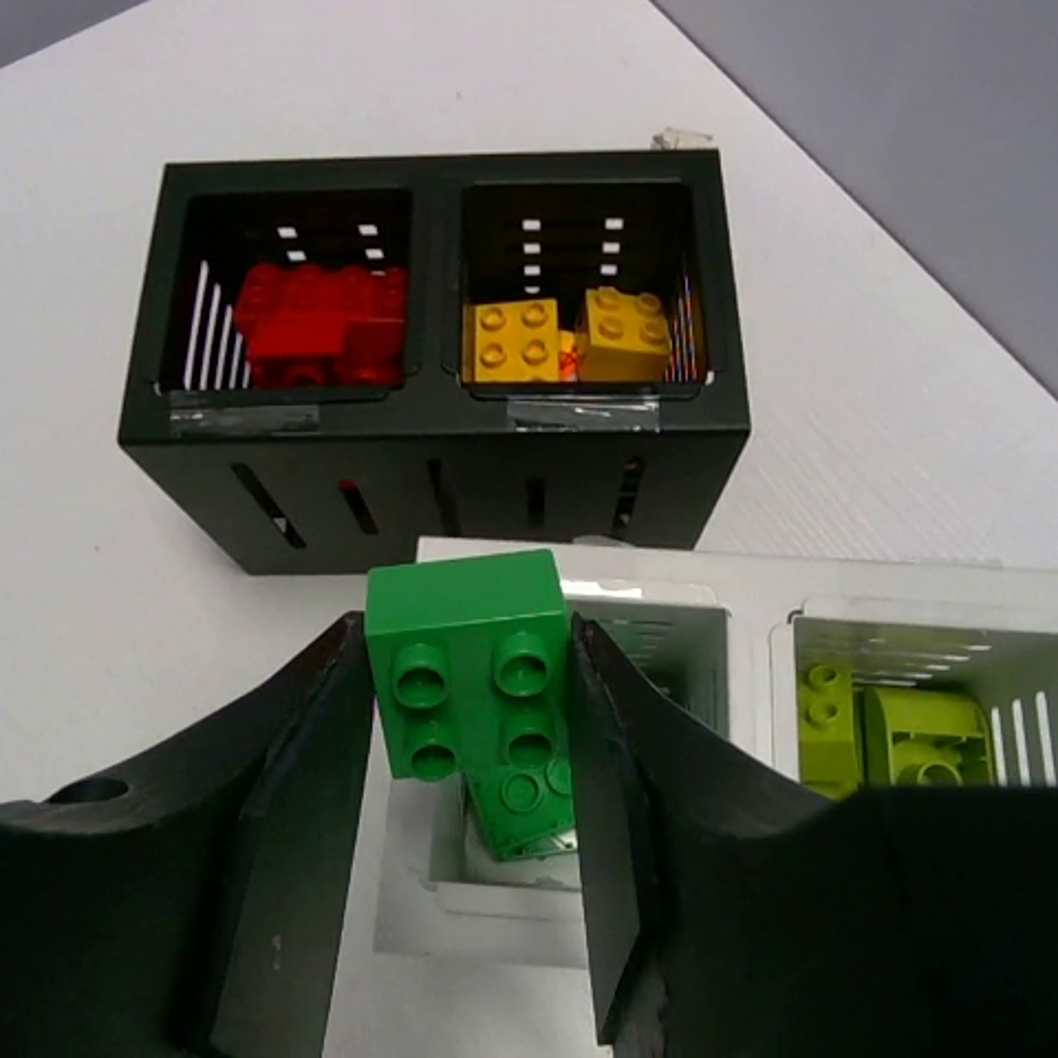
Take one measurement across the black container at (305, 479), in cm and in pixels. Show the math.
Actual size ≈ 18.6 cm
Edge pixels: (131, 372), (741, 354)
Size in pixels = √((741 − 131)² + (372 − 354)²) = 610 px
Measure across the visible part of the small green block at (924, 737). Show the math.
Actual size ≈ 3.6 cm
Edge pixels: (867, 737), (988, 737)
Size in pixels = 988 − 867 = 121 px
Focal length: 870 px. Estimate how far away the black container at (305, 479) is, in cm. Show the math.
Distance from the camera = focal length × actual size ÷ size in pixels = 870 × 18.6 ÷ 610 = 26.5 cm
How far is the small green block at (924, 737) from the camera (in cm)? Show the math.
Distance from the camera = focal length × actual size ÷ size in pixels = 870 × 3.6 ÷ 121 = 25.9 cm
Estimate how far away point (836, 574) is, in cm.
23.5
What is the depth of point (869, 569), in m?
0.235
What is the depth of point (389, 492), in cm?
29.0
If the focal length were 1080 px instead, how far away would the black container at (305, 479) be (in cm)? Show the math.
Distance from the camera = focal length × actual size ÷ size in pixels = 1080 × 18.6 ÷ 610 = 32.9 cm
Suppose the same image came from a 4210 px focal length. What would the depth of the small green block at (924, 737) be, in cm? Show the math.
Distance from the camera = focal length × actual size ÷ size in pixels = 4210 × 3.6 ÷ 121 = 125.3 cm
